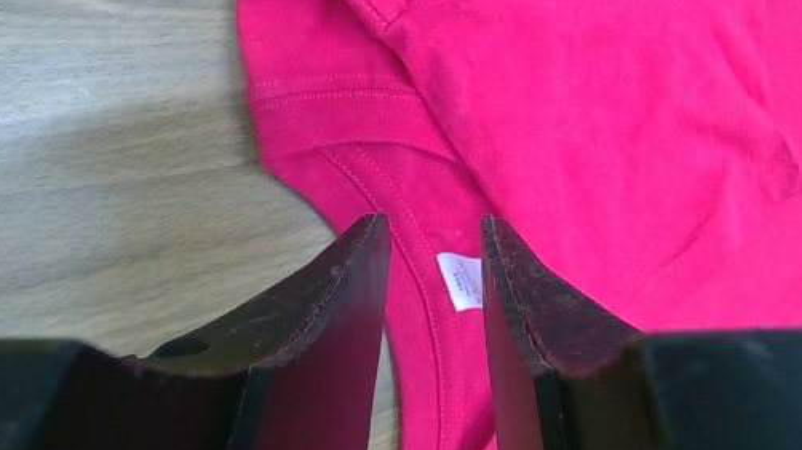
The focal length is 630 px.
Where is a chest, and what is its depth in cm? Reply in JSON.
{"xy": [614, 55], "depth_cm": 27.5}
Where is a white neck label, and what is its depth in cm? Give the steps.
Location: (459, 280)
Edges: (459, 254), (459, 311)
Span in the image = 311 - 254 = 57 px
Real span ≈ 2.3 cm
Depth = focal length * real span / span in the image = 630 * 2.3 / 57 = 25.4 cm
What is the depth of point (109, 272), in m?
0.20
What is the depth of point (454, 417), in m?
0.25
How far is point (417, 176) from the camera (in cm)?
23.7
